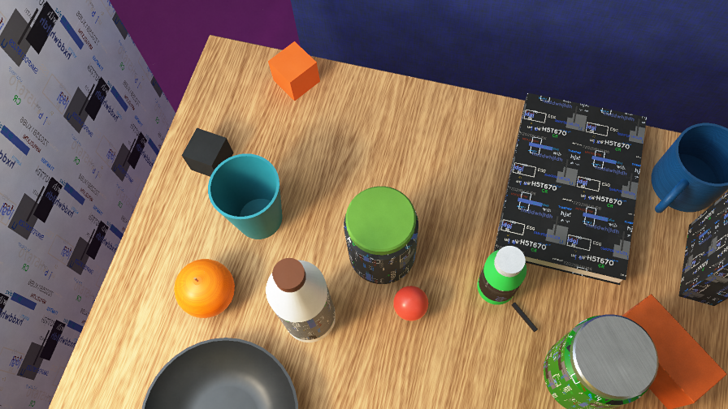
range to the box at pixel (675,356) (inches): 27
closer to camera (the cube at pixel (294,71) vs the jar at pixel (601,363)): jar
real distance the box at pixel (675,356) to the cube at pixel (294,71) (inches): 22
distance camera to the block at pixel (206,152) (inches): 32
depth reading for the spot at (607,332) (inches): 25
dist the jar at pixel (601,363) to the block at pixel (206,152) (inches): 20
estimated 3D distance, the spot at (616,342) to the spot at (384,214) (inches): 10
the spot at (260,213) z distance from camera (inches): 29
